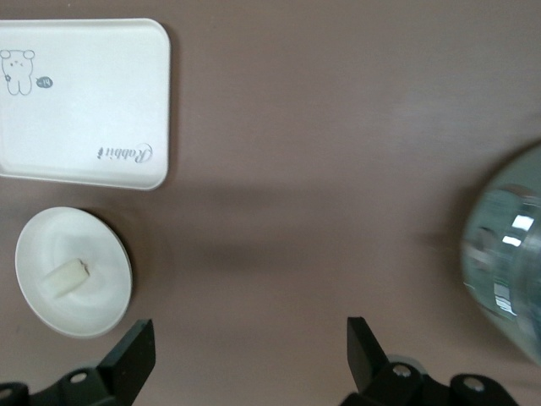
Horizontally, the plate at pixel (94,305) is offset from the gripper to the left.
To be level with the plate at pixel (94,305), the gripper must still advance 328 mm.
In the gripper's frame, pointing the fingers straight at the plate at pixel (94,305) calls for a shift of 262 mm left and 136 mm down.
